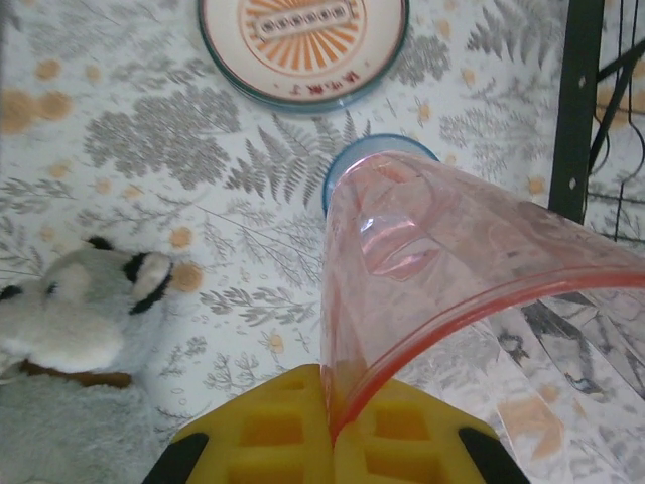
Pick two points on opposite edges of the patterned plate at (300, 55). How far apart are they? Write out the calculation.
True span ≈ 17.0 cm
Opposite edges: (213, 56), (395, 56)
Span in the image = 395 - 213 = 182 px
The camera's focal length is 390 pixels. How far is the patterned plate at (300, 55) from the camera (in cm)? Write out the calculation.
Depth = focal length * true span / span in the image = 390 * 17.0 / 182 = 36.4 cm
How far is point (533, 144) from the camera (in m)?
0.401
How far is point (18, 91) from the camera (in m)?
0.391
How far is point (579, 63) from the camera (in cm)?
35.4
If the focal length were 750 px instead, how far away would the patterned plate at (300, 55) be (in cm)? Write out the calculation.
Depth = focal length * true span / span in the image = 750 * 17.0 / 182 = 70.1 cm
